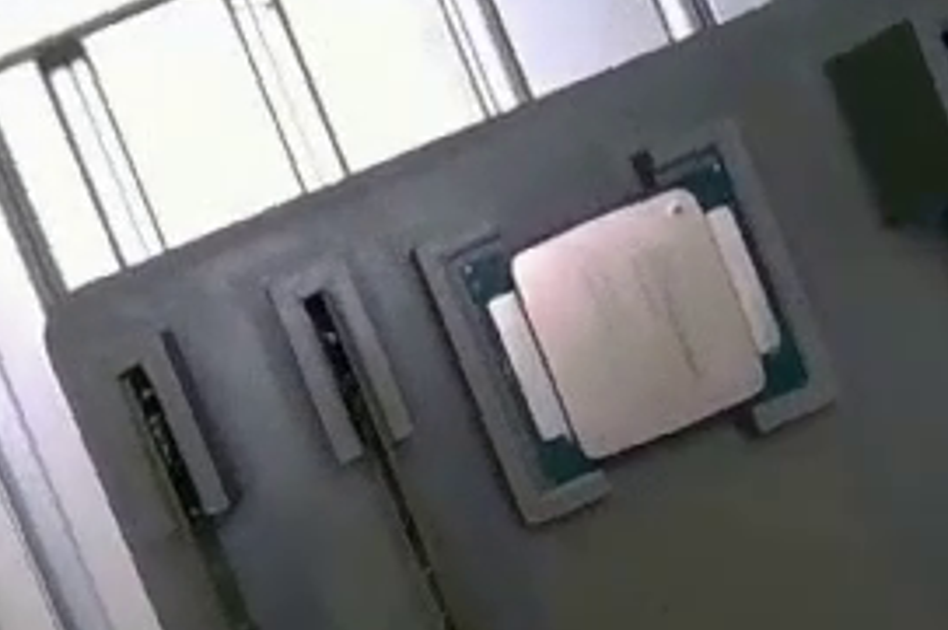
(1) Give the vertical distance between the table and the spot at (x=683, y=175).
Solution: 0.017 metres
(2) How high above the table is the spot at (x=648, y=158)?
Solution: 0.016 metres
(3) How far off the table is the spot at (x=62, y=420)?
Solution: 0.000 metres
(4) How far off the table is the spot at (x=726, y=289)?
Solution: 0.021 metres
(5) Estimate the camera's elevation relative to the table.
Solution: 0.277 metres
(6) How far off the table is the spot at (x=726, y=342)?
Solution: 0.021 metres
